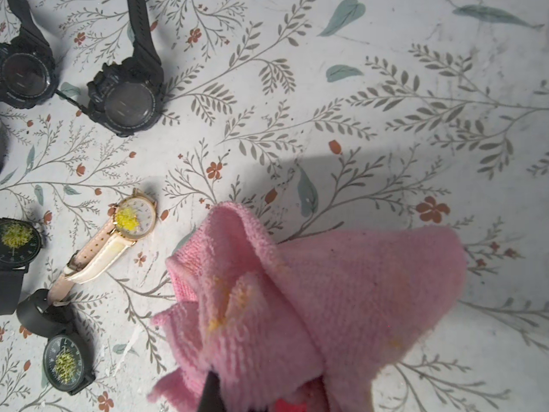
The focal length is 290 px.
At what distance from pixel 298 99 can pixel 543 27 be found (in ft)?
0.439

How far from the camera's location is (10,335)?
0.764 feet

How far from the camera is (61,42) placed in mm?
285

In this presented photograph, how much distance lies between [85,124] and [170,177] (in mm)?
114

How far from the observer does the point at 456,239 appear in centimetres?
15.5

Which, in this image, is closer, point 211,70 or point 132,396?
point 132,396

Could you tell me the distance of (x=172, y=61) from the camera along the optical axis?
24.2 centimetres

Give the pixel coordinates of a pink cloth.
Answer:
(318, 289)

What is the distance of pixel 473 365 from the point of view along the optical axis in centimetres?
15.9

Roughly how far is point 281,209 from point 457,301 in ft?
0.348

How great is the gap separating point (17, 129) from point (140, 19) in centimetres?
18.3

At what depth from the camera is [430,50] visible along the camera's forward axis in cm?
19.4

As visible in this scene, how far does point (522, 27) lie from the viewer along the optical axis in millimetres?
184

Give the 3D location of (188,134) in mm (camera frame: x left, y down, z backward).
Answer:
(70, -53, -226)

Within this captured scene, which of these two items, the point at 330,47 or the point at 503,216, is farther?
the point at 330,47

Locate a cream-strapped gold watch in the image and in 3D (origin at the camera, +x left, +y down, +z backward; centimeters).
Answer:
(134, 218), at (10.5, 0.9, -20.4)

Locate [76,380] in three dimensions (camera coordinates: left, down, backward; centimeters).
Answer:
(15.0, 12.3, -19.9)

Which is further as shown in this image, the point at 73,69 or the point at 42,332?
the point at 73,69

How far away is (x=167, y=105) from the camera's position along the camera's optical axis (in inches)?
9.27
